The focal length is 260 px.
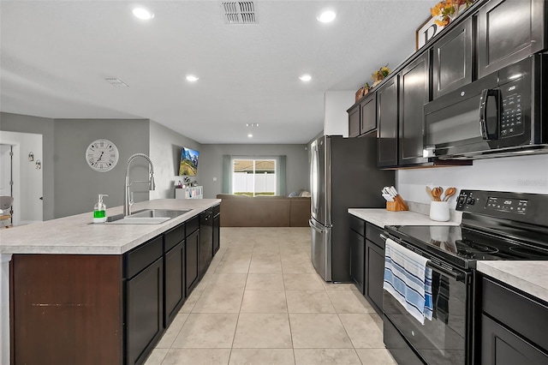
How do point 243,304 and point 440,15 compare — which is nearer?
point 440,15

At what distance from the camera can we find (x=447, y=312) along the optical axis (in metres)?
1.22

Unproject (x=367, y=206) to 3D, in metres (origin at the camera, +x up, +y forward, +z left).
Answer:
(-0.28, 3.04, -1.10)

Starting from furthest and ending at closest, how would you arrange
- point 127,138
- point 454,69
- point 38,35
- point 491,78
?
point 127,138
point 38,35
point 454,69
point 491,78

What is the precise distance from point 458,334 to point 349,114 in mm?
3103

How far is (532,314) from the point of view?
0.85 metres

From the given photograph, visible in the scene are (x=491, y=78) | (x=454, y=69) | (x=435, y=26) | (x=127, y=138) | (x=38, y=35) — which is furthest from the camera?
(x=127, y=138)

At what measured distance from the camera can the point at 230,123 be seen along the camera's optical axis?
6.23m

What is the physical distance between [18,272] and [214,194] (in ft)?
28.1

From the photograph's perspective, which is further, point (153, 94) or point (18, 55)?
point (153, 94)

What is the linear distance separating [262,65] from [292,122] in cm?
317

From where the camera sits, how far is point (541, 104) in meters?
1.09

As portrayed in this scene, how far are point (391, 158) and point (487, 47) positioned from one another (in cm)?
126

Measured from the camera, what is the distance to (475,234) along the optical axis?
1.64 metres

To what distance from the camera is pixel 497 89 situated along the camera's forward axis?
126 centimetres

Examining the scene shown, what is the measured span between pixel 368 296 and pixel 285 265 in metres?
1.47

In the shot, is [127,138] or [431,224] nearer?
[431,224]

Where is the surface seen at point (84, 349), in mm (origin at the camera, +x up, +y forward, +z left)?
(-908, 1417, 1034)

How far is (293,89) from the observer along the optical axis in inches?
149

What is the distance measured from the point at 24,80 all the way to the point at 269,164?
726 cm

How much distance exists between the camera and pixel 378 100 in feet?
9.34

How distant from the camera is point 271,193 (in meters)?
10.1

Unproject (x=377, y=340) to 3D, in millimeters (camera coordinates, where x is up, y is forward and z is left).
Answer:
(-1213, 1996, -792)
